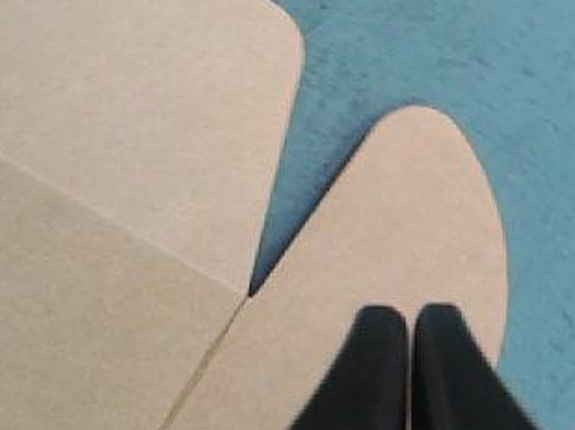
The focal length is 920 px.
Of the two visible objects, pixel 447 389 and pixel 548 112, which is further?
pixel 548 112

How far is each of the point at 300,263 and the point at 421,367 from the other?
9.56 inches

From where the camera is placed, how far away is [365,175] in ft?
1.14

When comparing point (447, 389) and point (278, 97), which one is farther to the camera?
point (278, 97)

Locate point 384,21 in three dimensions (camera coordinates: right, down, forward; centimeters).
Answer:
(3.7, -7.4, 34.6)

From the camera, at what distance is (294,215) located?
34.5 centimetres

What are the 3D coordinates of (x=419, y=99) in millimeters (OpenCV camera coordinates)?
(51, -44, 349)

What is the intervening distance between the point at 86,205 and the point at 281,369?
9.1 cm

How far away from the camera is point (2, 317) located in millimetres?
331

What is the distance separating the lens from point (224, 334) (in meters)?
0.34

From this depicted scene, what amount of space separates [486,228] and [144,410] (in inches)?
5.57

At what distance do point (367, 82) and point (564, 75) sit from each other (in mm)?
81

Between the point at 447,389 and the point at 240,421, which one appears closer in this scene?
the point at 447,389

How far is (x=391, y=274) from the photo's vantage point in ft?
1.15

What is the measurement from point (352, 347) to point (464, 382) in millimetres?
15

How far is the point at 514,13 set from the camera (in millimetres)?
352

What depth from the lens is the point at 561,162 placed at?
35.7 centimetres

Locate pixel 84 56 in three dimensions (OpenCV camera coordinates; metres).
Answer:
(-0.071, -0.056, 0.330)

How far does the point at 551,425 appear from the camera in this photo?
356 mm

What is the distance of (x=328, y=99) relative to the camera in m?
0.34
